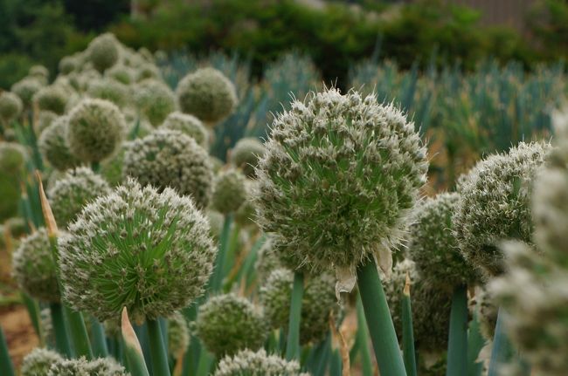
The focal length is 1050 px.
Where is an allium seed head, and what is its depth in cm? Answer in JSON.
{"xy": [340, 179], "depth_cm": 38.5}
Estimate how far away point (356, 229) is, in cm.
39.3
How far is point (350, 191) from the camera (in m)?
0.386
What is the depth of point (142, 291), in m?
0.421
